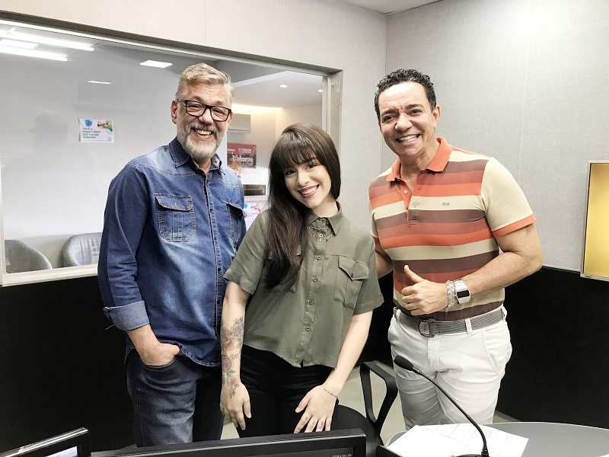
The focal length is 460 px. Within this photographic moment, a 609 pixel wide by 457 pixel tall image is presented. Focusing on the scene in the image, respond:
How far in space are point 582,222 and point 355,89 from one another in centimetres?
185

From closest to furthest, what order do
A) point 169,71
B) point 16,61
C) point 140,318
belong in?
1. point 140,318
2. point 16,61
3. point 169,71

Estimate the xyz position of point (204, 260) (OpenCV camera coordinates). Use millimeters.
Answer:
(-347, 112, 1598)

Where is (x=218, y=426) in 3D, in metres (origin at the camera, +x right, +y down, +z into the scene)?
(-0.33, 0.76, 1.78)

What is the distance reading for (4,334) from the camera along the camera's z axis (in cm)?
222

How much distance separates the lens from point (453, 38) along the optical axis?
3338mm

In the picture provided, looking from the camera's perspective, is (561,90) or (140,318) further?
(561,90)

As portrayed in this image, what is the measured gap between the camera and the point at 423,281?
1.65m

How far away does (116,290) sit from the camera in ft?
4.88

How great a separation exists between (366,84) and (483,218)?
2252 millimetres

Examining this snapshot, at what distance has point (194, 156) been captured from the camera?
5.31 feet

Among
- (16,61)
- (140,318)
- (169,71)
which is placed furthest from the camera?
(169,71)

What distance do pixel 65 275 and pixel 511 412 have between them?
291cm

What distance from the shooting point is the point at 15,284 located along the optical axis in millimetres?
2268

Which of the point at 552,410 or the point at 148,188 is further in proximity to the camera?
the point at 552,410

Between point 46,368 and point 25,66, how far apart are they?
1559 mm

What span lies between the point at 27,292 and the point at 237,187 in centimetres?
130

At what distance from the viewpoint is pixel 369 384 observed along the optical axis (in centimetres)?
213

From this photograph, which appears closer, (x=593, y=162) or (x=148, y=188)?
(x=148, y=188)

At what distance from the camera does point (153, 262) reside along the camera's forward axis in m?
1.57

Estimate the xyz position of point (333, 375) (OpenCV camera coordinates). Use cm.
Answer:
(9, 47, 148)

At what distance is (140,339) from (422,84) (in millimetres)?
1388

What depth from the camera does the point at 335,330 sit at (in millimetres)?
1461
